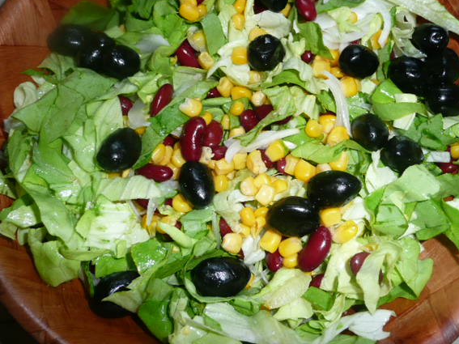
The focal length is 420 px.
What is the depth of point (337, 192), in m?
0.190
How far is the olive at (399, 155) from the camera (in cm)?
20.4
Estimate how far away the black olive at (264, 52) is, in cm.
21.4
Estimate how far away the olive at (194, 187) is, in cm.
20.4
